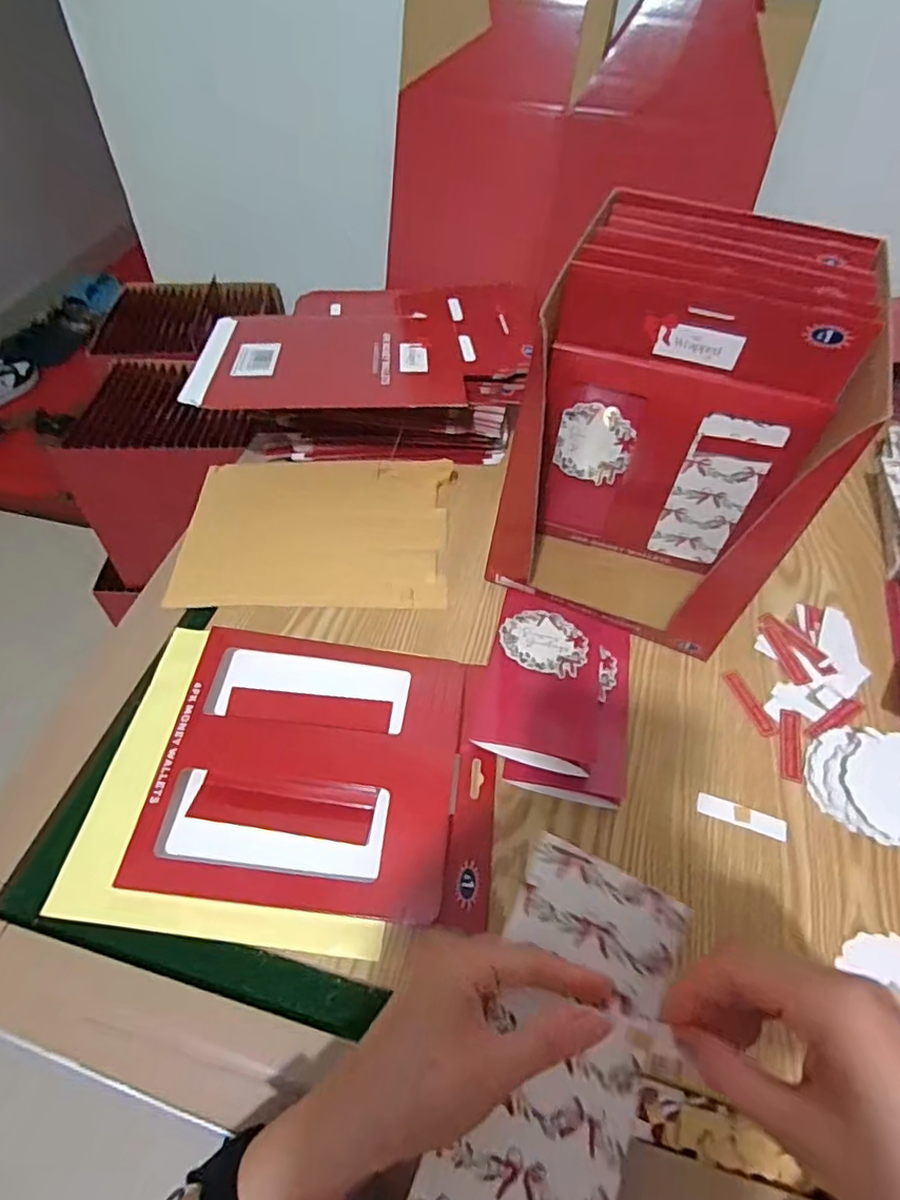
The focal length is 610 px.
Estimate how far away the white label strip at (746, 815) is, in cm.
42.5
